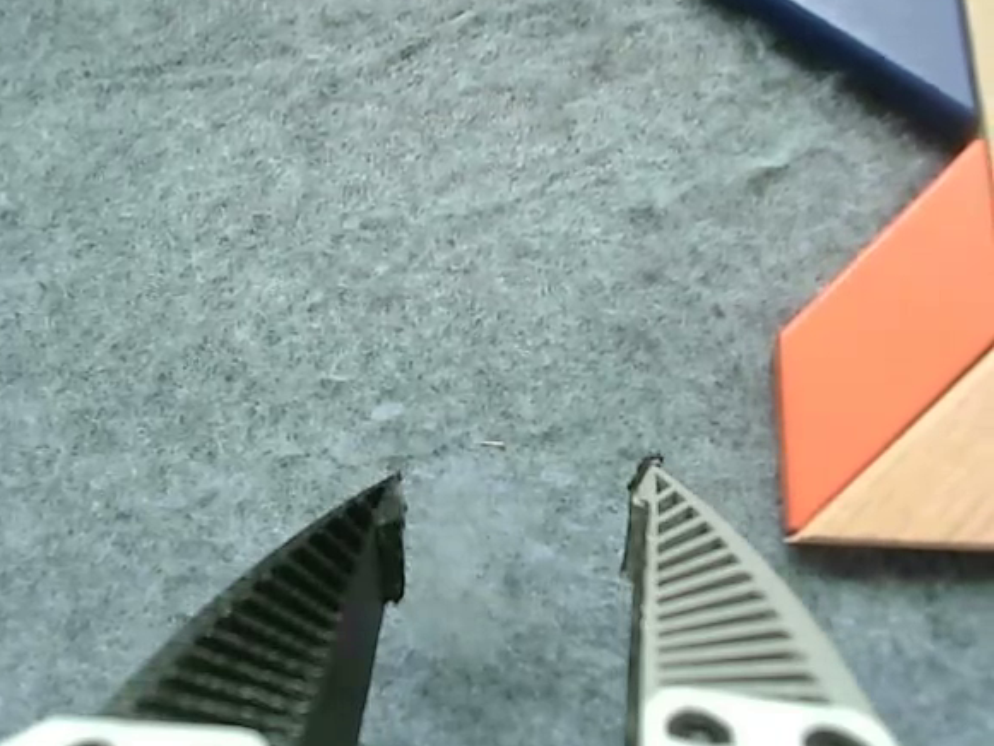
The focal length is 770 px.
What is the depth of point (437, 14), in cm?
17.7
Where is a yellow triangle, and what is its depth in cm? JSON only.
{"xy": [923, 495], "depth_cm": 12.4}
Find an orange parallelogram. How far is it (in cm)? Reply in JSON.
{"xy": [897, 329], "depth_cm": 12.8}
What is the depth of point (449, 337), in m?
0.160
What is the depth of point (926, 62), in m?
0.136
